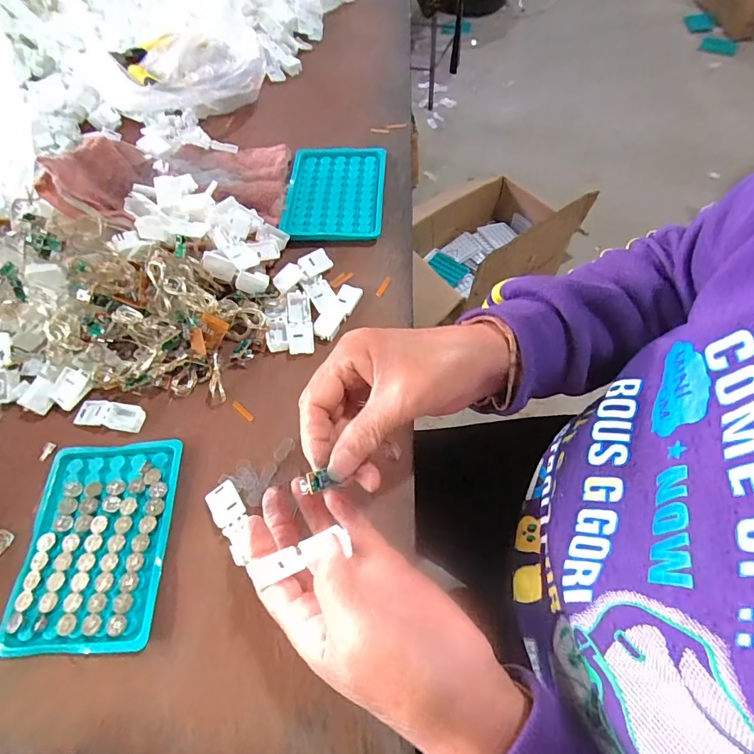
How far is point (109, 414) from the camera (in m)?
0.338
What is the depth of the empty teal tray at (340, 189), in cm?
44.5
